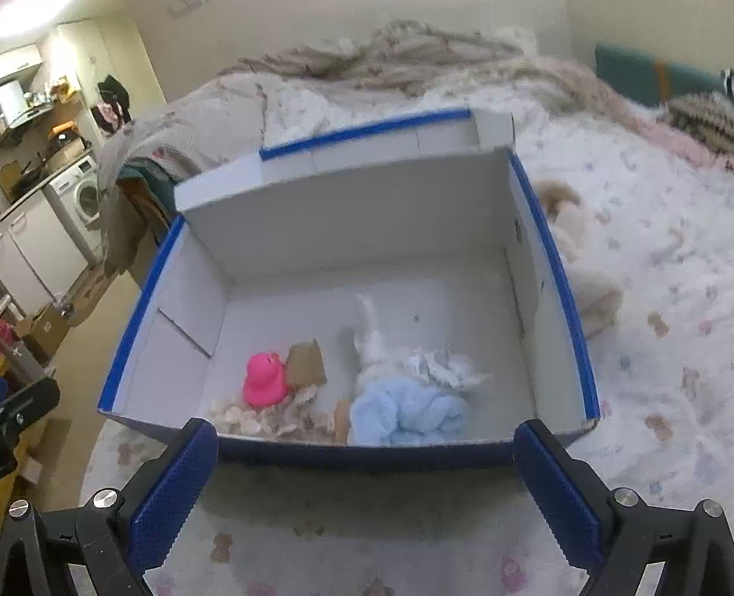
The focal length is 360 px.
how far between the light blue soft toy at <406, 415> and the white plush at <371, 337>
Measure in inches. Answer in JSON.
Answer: {"answer_in": 3.3}
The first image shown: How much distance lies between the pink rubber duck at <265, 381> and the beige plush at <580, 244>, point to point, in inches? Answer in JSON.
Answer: {"answer_in": 14.6}
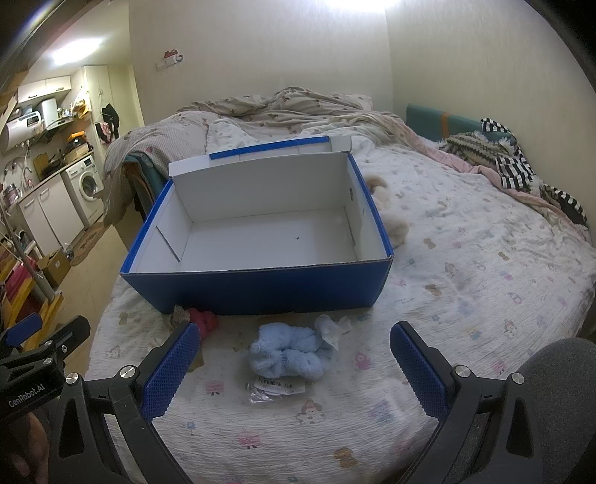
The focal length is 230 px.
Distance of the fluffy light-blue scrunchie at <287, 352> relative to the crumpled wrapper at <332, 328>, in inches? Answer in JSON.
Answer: {"answer_in": 2.2}
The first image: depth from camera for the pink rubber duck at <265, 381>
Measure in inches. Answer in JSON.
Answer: {"answer_in": 11.8}
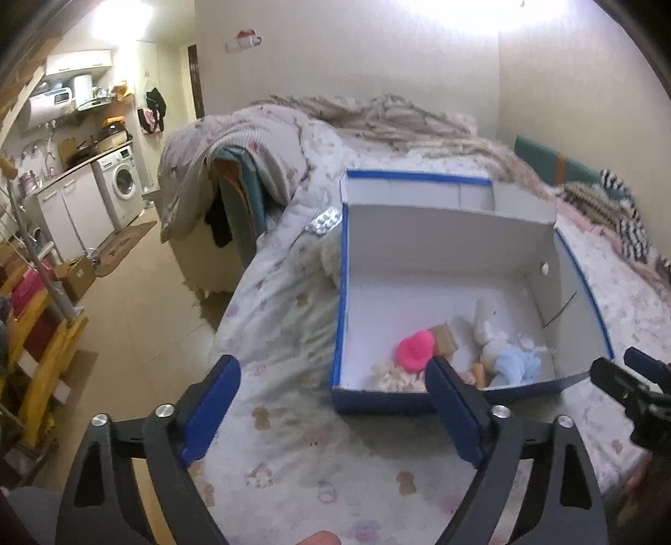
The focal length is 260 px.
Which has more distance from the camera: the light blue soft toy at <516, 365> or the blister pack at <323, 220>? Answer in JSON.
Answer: {"answer": "blister pack"}
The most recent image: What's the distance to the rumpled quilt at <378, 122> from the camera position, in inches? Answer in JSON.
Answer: {"answer_in": 49.5}
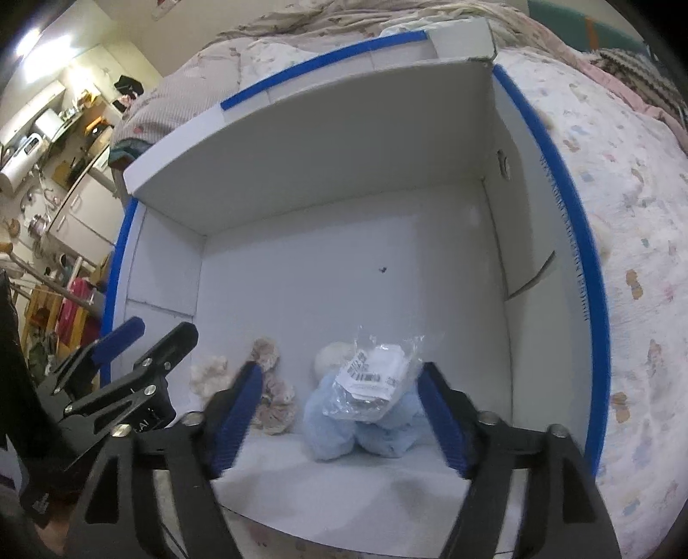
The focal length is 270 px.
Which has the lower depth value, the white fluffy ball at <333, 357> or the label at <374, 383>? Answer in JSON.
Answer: {"answer": "label"}
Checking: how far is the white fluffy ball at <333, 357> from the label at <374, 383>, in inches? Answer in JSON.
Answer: {"answer_in": 1.4}
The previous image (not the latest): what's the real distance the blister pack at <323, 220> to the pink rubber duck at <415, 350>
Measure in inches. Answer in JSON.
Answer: {"answer_in": 16.1}
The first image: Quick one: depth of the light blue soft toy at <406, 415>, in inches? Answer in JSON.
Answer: {"answer_in": 9.2}
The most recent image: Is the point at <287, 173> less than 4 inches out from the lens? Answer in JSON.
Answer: {"answer": false}
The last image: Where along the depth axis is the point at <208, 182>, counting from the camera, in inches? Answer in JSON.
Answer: {"answer_in": 8.0}
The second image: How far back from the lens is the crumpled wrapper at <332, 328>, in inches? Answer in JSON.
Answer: {"answer_in": 9.4}
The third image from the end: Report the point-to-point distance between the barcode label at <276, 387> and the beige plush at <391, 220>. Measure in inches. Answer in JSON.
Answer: {"answer_in": 12.6}
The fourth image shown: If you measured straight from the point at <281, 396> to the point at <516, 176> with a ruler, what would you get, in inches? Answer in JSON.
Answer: {"answer_in": 9.1}
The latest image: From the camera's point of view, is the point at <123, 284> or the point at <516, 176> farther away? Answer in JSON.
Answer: {"answer": "point at <123, 284>"}
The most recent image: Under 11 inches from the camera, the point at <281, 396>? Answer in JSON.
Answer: {"answer": true}
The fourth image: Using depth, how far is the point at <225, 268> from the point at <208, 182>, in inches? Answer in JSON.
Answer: {"answer_in": 4.1}
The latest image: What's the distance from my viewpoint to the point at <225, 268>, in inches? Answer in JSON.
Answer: {"answer_in": 10.9}
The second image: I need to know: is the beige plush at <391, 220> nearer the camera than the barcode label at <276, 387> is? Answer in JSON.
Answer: {"answer": false}
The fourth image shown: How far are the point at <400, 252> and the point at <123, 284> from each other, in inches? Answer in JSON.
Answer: {"answer_in": 10.3}
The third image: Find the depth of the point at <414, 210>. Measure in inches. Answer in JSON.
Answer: {"answer_in": 12.1}
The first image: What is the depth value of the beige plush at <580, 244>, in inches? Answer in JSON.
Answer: {"answer_in": 14.3}
